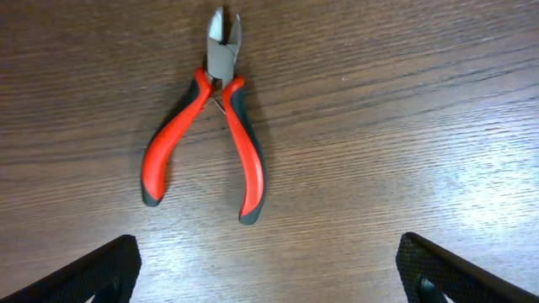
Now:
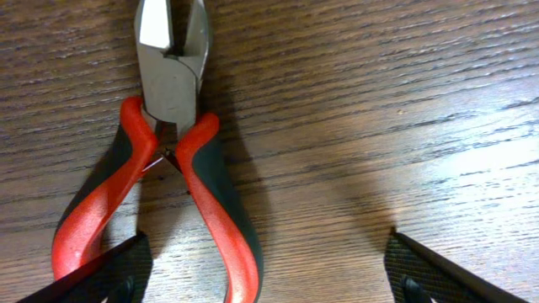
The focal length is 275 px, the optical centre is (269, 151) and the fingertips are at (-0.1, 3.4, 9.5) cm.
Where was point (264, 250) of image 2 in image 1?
[267, 171]
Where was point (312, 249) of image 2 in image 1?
[298, 171]
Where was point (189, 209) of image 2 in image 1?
[222, 141]
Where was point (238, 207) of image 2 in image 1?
[252, 134]
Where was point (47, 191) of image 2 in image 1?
[141, 127]
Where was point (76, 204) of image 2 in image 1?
[163, 127]
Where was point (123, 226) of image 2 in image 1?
[181, 152]
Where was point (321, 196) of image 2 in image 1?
[302, 132]
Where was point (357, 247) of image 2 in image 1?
[326, 171]
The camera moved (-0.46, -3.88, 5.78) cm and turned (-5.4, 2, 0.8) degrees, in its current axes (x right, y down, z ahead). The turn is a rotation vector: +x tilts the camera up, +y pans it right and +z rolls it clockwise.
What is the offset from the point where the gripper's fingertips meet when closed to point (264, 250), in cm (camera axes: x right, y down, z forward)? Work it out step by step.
Match in image 1: (267, 171)
Lens distortion: small
Without the rotation = (267, 171) rotated by (5.4, -2, -0.8) degrees = (258, 145)
Shift in y = 145 − 250 = -105 px
Pixels from centre = 145 − 151 = -6 px
Depth = (focal length × move down − pixels from centre × move ahead) / shift = (275 × (-3.88) − (-6) × 5.78) / (-105) = (-1067 − (-34.68)) / (-105) = -1032.32 / (-105) = 9.8 cm
Right of the camera = (x − centre x) × depth / focal length = (264 − 269) × 9.8 / 275 = -0.2 cm
Down from the camera = (y − centre y) × depth / focal length = (250 − 151) × 9.8 / 275 = 3.5 cm
Offset = (right, down, depth) − fingertips = (-0.2, 3.5, 9.8) − (-0.1, 3.4, 9.5) = (-0.1, 0.1, 0.3) cm
Between the fingers? yes
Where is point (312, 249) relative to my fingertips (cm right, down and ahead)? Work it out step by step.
Match in image 1: (298, 171)
Lens distortion: small
Without the rotation = (298, 171) rotated by (5.4, -2, -0.8) degrees = (288, 145)
Shift in y = 145 − 249 = -104 px
Pixels from centre = 145 − 151 = -6 px
Depth = (focal length × move down − pixels from centre × move ahead) / shift = (275 × (-3.88) − (-6) × 5.78) / (-104) = (-1067 − (-34.68)) / (-104) = -1032.32 / (-104) = 9.9 cm
Right of the camera = (x − centre x) × depth / focal length = (312 − 269) × 9.9 / 275 = 1.5 cm
Down from the camera = (y − centre y) × depth / focal length = (249 − 151) × 9.9 / 275 = 3.5 cm
Offset = (right, down, depth) − fingertips = (1.5, 3.5, 9.9) − (-0.1, 3.4, 9.5) = (1.6, 0.1, 0.4) cm
Between the fingers? yes
